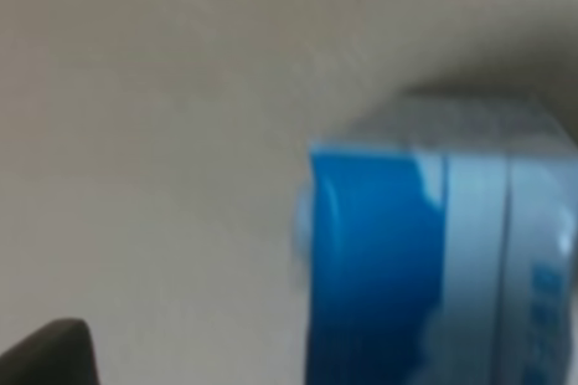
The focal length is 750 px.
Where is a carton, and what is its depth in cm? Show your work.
Pixel: (440, 301)
Edge pixels: (310, 285), (569, 285)
Size in the image = 569 - 310 = 259 px
True size ≈ 3.8 cm
Depth = focal length × true size / size in the image = 750 × 3.8 / 259 = 11.0 cm
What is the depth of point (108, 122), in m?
0.22
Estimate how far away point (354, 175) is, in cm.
10.5
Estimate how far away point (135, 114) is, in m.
0.21
